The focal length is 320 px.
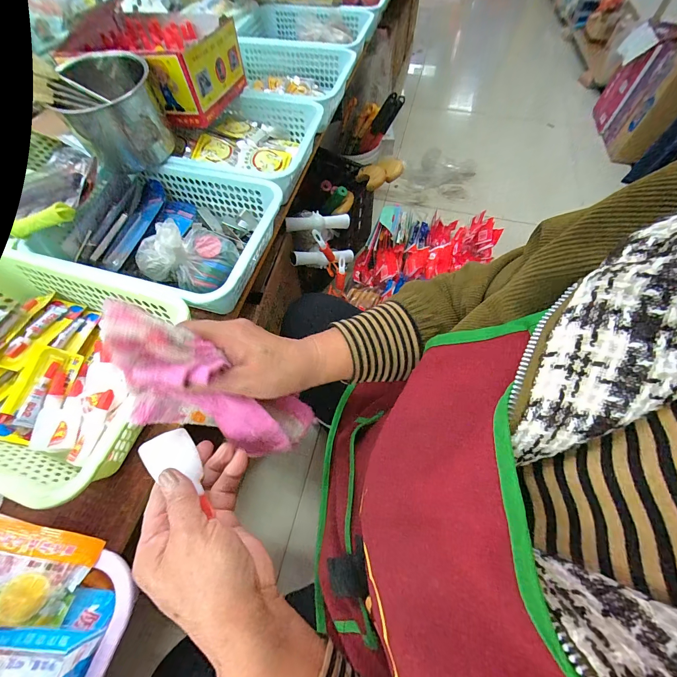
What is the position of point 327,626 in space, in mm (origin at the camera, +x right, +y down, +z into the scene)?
(-11, 297, 332)

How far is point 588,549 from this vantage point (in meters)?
0.139

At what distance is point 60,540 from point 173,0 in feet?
4.700

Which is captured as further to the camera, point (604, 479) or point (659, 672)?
point (604, 479)

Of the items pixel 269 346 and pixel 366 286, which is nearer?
pixel 269 346

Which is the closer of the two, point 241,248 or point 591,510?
point 591,510

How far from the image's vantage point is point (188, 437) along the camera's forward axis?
290 mm

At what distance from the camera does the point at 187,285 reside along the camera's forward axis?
0.462 m

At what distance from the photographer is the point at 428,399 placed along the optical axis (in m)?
0.232

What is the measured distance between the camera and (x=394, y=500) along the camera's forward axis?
20.5 cm

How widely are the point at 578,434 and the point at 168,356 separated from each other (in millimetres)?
264

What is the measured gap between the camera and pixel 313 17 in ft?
3.324

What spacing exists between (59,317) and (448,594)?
22.14 inches

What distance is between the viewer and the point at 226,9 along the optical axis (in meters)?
0.923

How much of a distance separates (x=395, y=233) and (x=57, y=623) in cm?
80.1

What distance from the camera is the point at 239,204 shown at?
56.4cm

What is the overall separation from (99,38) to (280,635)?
0.927m

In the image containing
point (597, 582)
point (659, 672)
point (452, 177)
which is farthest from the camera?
point (452, 177)

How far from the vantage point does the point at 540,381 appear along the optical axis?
0.153 meters

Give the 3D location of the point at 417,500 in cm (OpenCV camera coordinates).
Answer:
(4.6, 9.5, 18.8)

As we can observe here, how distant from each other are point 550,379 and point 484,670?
126 millimetres

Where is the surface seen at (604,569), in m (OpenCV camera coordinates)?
(0.110, 0.095, 0.132)

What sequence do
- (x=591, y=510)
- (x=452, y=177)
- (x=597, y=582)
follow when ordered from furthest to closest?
(x=452, y=177) > (x=591, y=510) > (x=597, y=582)
